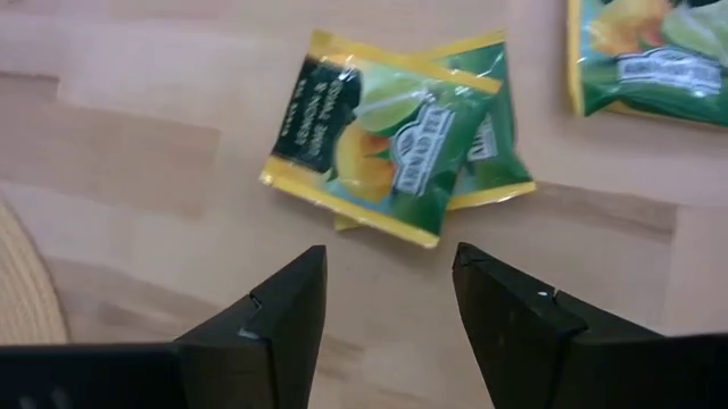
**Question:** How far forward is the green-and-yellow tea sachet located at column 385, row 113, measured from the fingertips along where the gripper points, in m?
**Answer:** 0.049 m

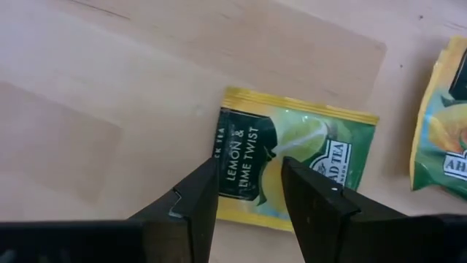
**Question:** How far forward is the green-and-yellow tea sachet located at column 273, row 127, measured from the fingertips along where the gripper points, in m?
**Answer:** 0.015 m

